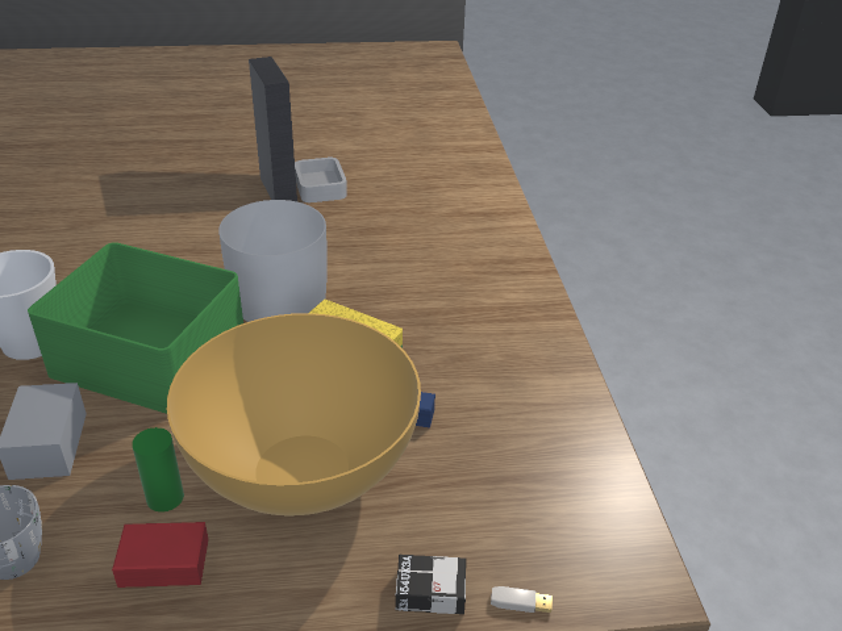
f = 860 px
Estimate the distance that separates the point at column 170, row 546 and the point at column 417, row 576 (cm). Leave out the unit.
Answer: 18.5
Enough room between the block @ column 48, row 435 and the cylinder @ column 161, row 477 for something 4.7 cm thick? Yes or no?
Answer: Yes
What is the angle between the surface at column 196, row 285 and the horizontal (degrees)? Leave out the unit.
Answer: 90
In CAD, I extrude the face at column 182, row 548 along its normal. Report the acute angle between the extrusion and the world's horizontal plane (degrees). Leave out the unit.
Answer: 90
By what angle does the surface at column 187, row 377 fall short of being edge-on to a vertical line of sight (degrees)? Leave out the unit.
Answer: 7
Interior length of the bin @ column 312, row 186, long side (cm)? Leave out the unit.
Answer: 6.4
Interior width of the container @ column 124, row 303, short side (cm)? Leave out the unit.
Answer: 12.2
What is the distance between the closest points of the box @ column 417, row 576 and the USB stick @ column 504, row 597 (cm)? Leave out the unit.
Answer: 1.9
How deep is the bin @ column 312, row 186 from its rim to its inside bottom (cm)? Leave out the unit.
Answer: 1.7
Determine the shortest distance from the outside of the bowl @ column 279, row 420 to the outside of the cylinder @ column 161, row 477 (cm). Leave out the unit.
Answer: 0.5
